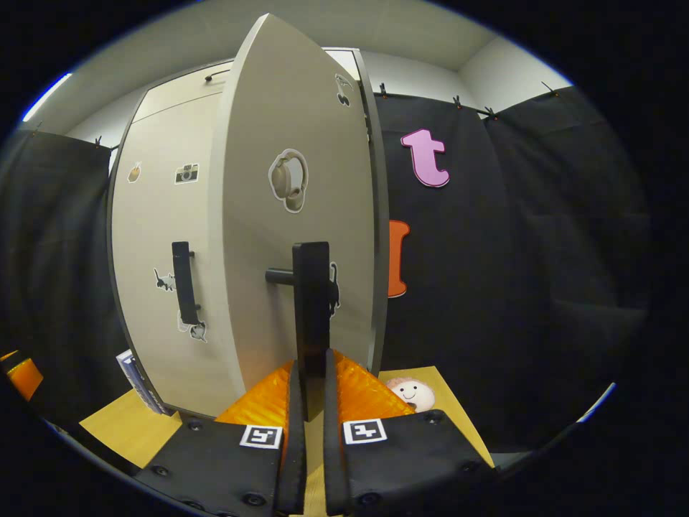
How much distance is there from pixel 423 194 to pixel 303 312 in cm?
85.1

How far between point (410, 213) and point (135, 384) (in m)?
1.009

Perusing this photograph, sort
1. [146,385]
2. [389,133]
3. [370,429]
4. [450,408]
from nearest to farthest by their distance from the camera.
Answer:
[370,429] → [146,385] → [450,408] → [389,133]

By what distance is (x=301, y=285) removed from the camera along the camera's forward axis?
4.45 inches

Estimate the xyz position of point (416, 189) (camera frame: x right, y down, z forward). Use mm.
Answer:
(286, -298, 827)

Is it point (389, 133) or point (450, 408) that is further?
point (389, 133)

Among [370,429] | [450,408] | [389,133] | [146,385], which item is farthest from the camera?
[389,133]

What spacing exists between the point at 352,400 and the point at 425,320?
0.870m

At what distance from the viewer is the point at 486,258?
0.848m

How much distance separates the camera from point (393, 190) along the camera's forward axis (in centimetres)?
82.4

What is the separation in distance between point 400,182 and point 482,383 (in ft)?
3.846

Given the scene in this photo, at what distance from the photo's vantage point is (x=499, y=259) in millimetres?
845

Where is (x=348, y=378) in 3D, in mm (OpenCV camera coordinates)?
(4, 72, 107)

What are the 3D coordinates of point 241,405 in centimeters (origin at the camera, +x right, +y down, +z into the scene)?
(-4.3, 7.5, 7.5)

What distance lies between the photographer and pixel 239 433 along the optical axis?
0.168 feet

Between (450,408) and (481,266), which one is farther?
(481,266)

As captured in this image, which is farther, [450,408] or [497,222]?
[497,222]

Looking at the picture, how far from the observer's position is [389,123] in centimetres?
80.6

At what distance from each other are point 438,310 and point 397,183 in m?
0.585

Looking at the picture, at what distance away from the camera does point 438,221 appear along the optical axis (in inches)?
33.07

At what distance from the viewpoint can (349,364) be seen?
0.403ft

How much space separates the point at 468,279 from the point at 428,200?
15.47 inches

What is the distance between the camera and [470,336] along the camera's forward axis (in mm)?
861
